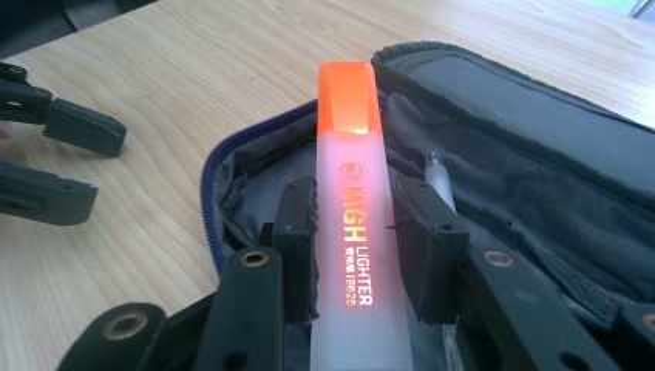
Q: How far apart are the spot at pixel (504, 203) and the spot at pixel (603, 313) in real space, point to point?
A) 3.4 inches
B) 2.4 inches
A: B
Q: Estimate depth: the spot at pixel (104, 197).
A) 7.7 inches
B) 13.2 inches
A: A
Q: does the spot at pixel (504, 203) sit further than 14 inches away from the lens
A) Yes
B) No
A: B
